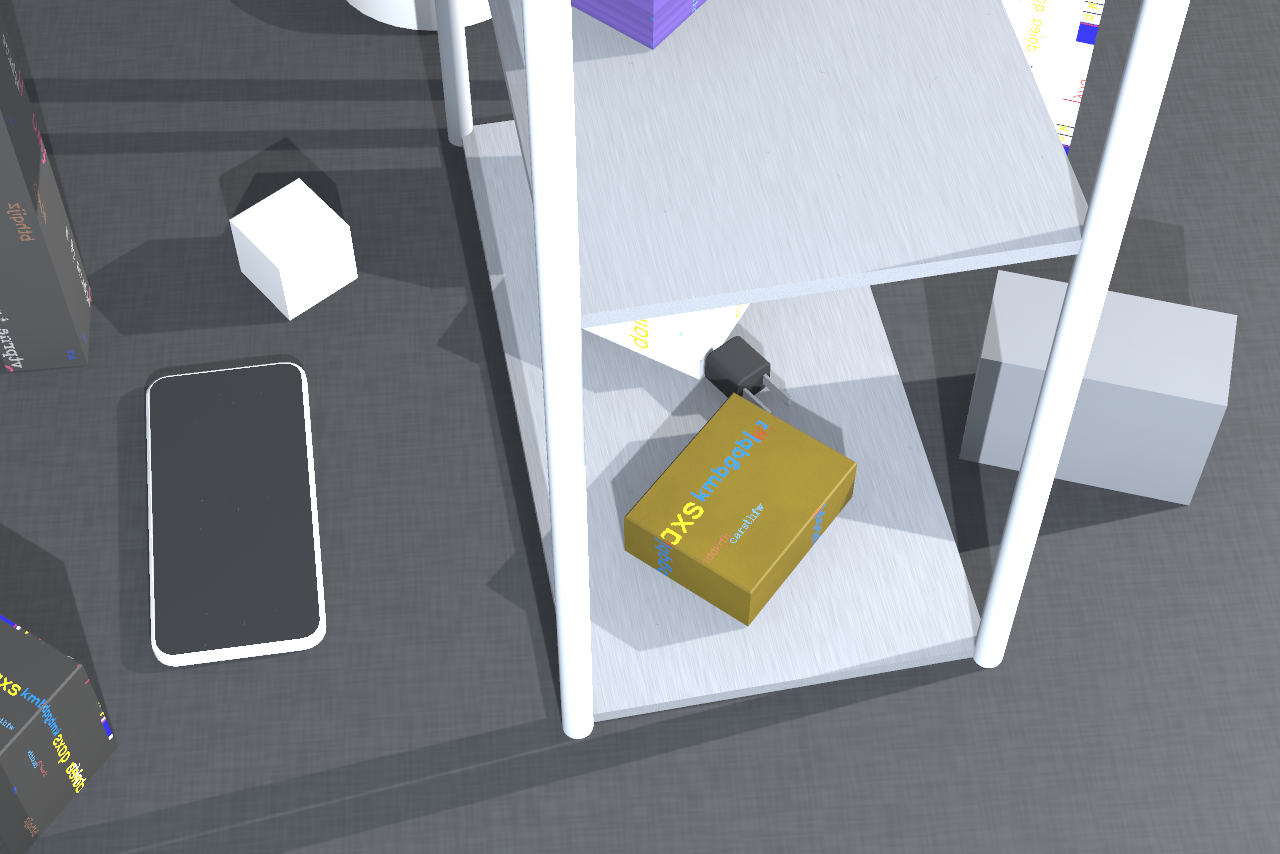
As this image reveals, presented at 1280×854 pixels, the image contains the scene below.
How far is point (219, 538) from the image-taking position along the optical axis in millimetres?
954

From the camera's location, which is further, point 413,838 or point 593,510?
point 593,510

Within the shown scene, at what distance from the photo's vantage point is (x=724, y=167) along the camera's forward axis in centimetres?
72.2

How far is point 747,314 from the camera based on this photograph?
1031 millimetres

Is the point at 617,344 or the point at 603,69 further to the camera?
the point at 617,344

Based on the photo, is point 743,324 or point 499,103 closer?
point 743,324

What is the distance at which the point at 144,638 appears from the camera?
3.063ft

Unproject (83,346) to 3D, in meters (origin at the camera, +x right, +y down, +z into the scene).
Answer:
(-0.264, -0.038, 1.014)

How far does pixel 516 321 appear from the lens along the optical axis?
40.49 inches

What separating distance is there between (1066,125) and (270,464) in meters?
0.402

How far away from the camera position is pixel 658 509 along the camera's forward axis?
0.931 meters

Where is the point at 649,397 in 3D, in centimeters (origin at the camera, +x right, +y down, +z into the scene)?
(0.4, -1.4, 100.2)

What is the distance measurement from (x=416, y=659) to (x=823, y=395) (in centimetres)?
23.0

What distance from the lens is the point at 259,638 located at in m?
0.924

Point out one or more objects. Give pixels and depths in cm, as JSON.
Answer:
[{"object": "plug", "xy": [742, 372], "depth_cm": 98.7}, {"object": "box", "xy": [739, 508], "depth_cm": 93.2}]

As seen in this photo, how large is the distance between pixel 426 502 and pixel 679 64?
0.980 ft

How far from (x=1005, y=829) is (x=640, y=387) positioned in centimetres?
26.9

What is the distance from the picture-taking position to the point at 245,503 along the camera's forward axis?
96.5cm
